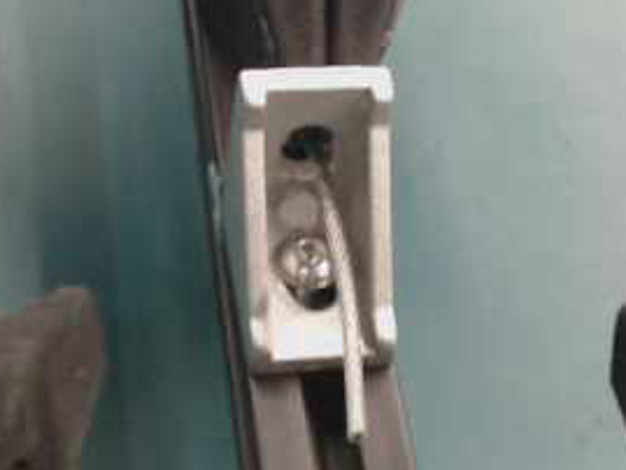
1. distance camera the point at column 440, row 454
0.224 m.
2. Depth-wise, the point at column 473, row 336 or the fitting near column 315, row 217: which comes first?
The fitting near column 315, row 217.
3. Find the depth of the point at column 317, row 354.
0.184 m.
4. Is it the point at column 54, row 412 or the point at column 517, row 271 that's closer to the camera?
The point at column 54, row 412.
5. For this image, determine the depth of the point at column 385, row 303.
0.186 m.
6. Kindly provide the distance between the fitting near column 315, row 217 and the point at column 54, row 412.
0.059 m.
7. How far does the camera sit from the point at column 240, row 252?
0.188 m.
